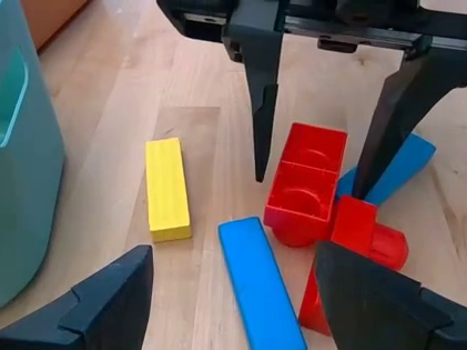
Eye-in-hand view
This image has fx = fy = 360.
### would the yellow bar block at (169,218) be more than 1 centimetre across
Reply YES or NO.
YES

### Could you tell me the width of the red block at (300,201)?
The physical width of the red block at (300,201) comes out to 3.1 centimetres.

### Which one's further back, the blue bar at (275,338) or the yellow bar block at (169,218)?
Between the blue bar at (275,338) and the yellow bar block at (169,218), the more distant from the lens is the yellow bar block.

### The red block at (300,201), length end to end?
Judging from the image, the red block at (300,201) is about 6.8 centimetres long.

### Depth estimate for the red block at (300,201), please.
The estimated depth of the red block at (300,201) from the camera is 18.8 centimetres.

